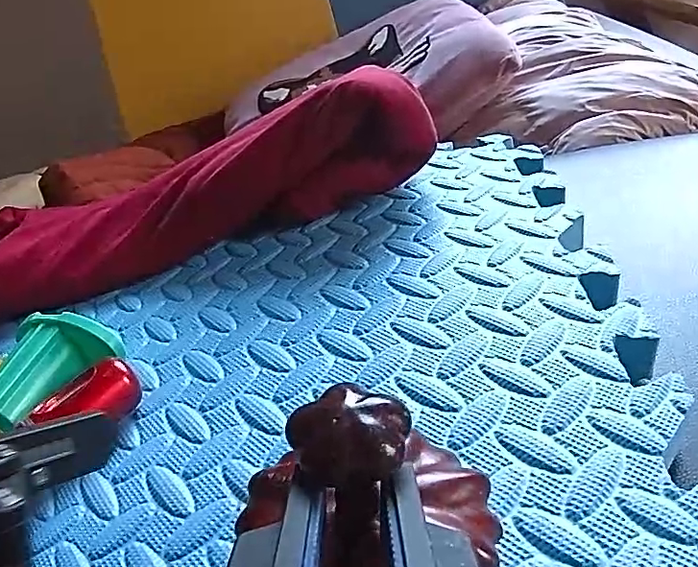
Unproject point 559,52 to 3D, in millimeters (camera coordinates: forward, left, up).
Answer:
(521, -204, 229)

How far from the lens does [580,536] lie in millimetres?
144

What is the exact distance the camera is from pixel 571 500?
155 millimetres

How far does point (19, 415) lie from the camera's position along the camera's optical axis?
211mm

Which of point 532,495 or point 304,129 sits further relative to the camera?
point 304,129

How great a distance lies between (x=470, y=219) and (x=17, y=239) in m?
0.29

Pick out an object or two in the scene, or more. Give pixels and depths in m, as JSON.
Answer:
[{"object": "dark brown carved wooden ornament", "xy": [350, 432], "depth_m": 0.106}]

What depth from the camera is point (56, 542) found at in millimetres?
180

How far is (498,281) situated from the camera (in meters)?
0.25

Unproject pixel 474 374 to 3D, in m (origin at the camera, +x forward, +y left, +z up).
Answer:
(0.209, -0.046, -0.033)

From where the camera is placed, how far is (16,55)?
0.87m

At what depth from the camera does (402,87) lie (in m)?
0.30

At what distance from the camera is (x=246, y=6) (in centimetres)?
83.3

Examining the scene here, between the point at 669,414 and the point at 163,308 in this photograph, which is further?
the point at 163,308

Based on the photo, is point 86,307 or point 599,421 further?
point 86,307

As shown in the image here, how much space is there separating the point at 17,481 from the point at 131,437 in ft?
0.34

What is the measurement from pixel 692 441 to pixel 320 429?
137 mm

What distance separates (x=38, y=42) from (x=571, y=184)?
0.92 m
